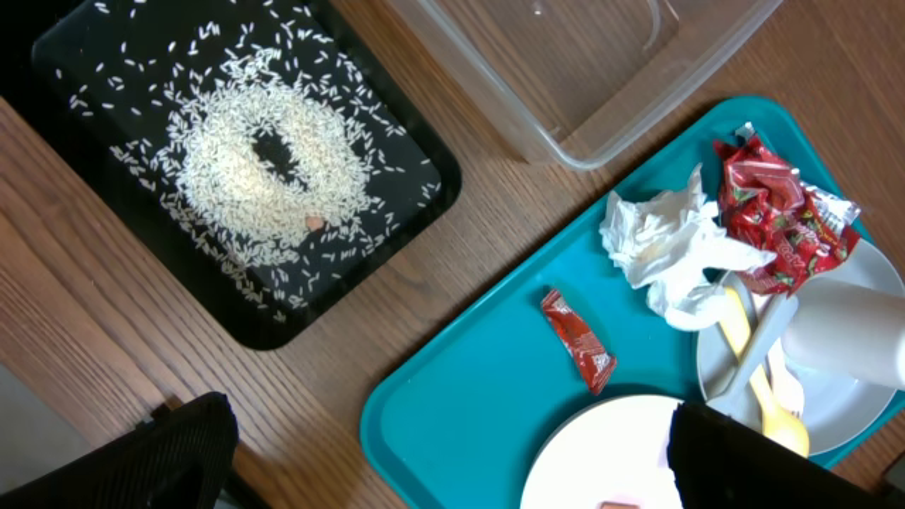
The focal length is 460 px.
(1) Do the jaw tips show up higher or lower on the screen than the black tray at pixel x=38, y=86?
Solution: Lower.
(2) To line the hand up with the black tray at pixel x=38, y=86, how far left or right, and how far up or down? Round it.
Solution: Left 11 in, up 2 in.
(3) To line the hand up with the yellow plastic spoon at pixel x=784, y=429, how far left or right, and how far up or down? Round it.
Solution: Right 10 in, down 8 in.
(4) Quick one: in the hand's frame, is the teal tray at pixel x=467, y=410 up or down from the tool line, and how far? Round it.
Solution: Down 8 in.
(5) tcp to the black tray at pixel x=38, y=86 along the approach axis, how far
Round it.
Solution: Roughly 10 in.
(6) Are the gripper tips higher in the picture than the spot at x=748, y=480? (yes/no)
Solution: Yes.
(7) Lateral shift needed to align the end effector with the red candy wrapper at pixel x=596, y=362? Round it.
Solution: Right 4 in.
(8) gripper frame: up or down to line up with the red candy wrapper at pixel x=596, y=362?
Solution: Down.
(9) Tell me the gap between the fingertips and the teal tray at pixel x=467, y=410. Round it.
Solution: Roughly 11 in.
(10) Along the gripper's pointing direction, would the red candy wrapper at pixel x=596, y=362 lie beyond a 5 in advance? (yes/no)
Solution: Yes.
